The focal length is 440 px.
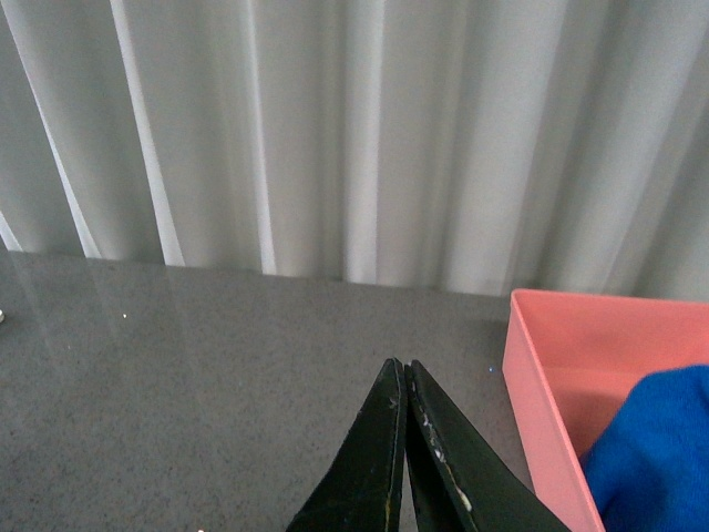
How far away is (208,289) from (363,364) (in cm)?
29.2

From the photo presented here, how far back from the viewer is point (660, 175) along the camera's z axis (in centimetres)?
57.0

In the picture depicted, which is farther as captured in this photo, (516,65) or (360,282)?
(360,282)

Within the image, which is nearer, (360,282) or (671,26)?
(671,26)

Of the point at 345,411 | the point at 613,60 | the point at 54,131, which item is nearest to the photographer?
the point at 345,411

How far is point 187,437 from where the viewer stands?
17.43 inches

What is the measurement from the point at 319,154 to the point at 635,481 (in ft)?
1.723

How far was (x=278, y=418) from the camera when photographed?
0.466 meters

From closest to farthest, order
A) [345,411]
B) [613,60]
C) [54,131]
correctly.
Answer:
1. [345,411]
2. [613,60]
3. [54,131]

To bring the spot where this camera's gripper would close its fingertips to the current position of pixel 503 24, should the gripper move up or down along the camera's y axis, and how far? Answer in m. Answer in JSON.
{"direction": "up", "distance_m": 0.308}

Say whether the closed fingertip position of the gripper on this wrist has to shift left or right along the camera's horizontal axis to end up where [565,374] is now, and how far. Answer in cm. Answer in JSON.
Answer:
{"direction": "right", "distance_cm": 24.8}

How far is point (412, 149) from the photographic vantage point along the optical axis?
1.962 ft

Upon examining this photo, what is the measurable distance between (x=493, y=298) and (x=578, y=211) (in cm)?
17.6

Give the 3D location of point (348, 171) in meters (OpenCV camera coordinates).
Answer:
(-0.010, -0.145, 0.642)

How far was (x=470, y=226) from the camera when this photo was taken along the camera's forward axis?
25.69 inches

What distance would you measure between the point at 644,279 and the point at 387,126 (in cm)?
47.0

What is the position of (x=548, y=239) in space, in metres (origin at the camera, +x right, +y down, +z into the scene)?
(0.299, -0.048, 0.679)

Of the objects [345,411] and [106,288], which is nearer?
[345,411]

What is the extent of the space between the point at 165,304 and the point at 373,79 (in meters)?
0.431

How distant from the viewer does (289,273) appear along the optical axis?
2.399 ft

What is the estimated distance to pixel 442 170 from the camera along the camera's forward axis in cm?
63.2

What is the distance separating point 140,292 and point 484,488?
708mm

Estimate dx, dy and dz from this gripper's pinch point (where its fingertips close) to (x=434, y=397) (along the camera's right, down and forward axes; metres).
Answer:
(0.007, 0.001, -0.017)

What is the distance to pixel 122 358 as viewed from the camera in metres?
0.546

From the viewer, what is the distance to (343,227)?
0.700 metres

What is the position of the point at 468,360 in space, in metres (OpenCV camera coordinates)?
(0.141, 0.112, 0.552)

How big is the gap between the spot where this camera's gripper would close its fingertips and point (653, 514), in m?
0.334
